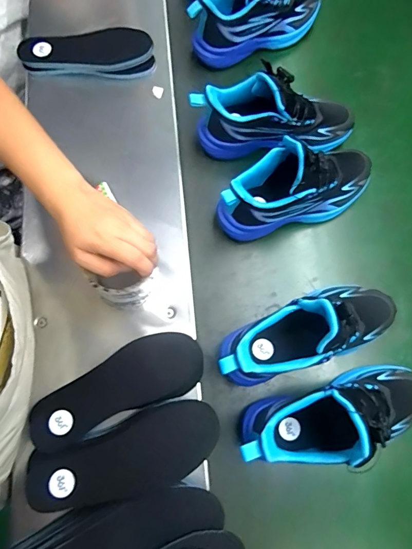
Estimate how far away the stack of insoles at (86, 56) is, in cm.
62.1
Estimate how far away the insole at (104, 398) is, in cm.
47.0
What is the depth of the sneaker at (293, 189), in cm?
53.2
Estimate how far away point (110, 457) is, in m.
0.44
